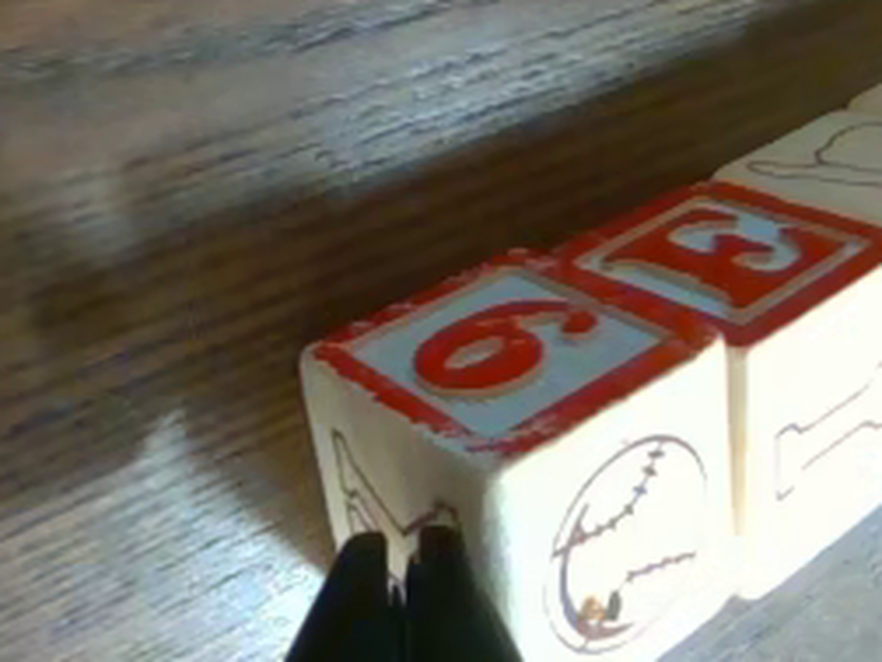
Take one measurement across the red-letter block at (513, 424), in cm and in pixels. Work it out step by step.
Physical size ≈ 4.3 cm
Edges: (381, 315), (723, 599)
Size in the image = √((723 − 381)² + (599 − 315)²) = 445 px
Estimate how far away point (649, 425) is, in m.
0.099
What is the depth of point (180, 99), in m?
0.099
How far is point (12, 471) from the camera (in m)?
0.097
